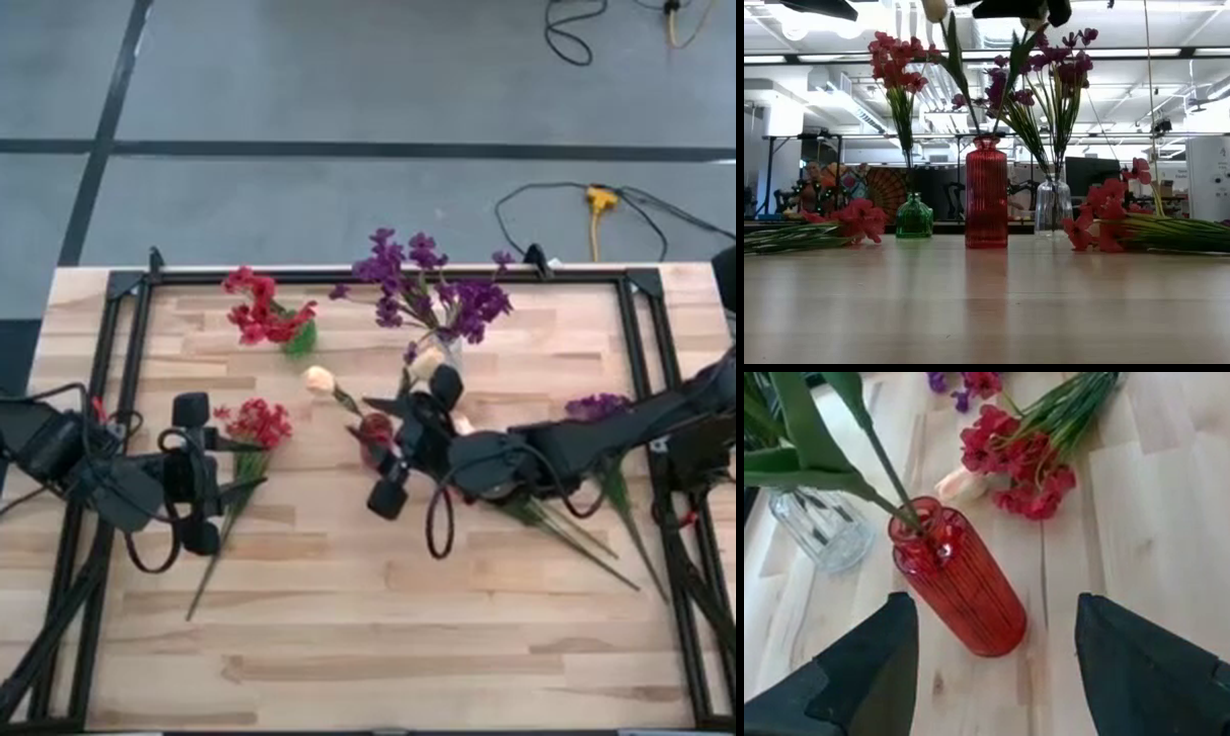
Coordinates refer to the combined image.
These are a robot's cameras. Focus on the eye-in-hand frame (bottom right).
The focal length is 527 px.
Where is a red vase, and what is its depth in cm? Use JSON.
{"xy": [958, 578], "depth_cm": 31.4}
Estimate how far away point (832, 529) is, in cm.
47.1
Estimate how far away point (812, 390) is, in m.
0.765
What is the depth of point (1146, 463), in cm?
42.6
